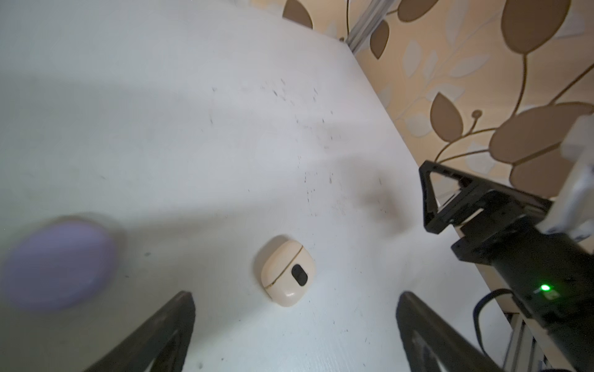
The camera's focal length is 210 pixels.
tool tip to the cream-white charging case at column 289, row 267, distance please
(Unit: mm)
103 mm.
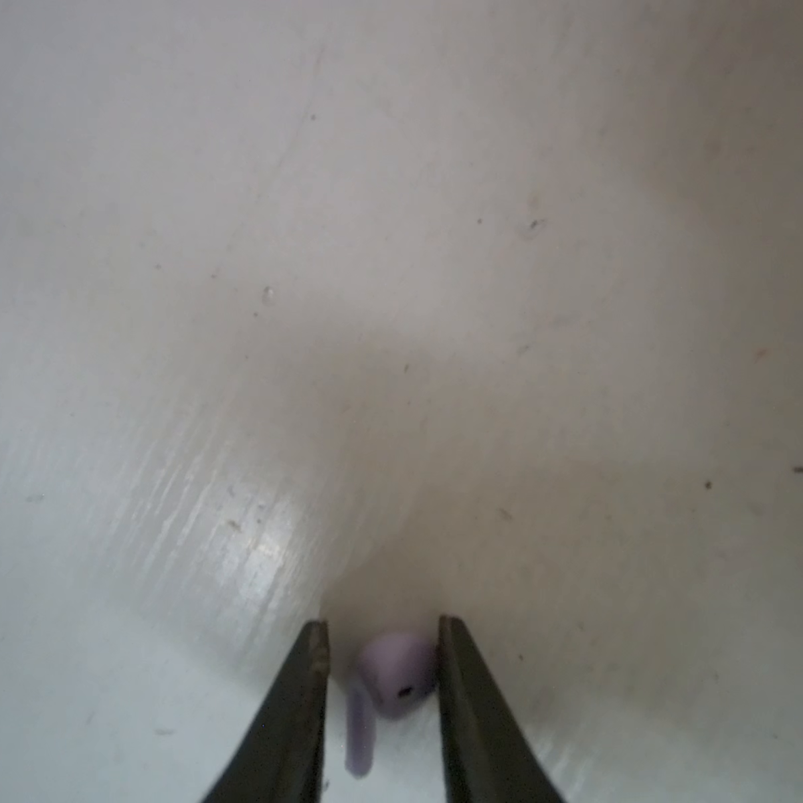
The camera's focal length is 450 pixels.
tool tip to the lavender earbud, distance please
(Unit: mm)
6 mm.
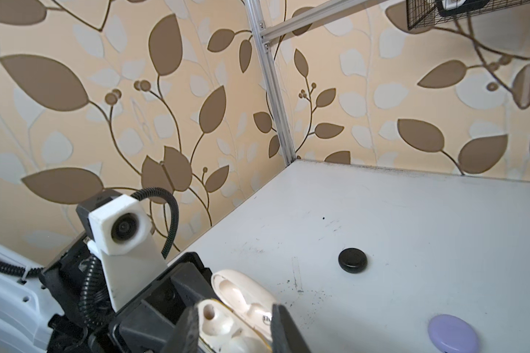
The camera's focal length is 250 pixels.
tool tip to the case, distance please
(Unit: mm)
54 mm.
